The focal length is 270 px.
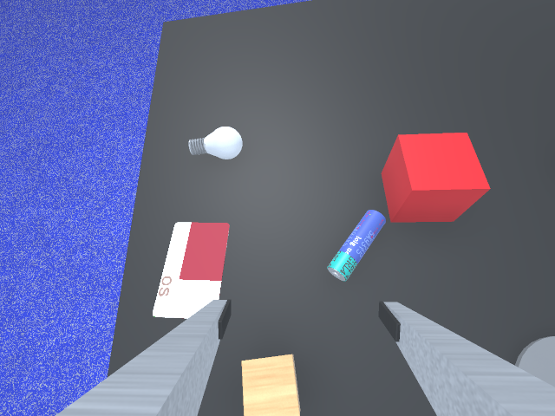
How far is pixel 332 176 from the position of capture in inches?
10.93

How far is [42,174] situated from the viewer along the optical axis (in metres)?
1.421

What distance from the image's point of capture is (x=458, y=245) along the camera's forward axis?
0.767 ft

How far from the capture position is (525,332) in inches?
7.86

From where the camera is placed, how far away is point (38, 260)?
1185mm

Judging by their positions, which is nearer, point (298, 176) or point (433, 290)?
point (433, 290)

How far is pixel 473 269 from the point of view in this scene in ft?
0.734

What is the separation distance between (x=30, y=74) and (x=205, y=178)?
7.925ft

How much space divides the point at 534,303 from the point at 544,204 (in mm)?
96

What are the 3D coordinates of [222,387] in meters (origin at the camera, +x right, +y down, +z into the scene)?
(-0.040, 0.130, 0.197)

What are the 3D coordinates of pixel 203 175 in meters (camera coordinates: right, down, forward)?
(-0.079, -0.035, 0.290)

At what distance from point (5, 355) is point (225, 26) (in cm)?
137.1

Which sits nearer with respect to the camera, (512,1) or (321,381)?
(321,381)

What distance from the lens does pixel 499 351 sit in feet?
0.640

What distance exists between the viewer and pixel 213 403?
19.3cm

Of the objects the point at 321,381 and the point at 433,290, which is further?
the point at 433,290

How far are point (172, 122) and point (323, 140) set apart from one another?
0.604 feet
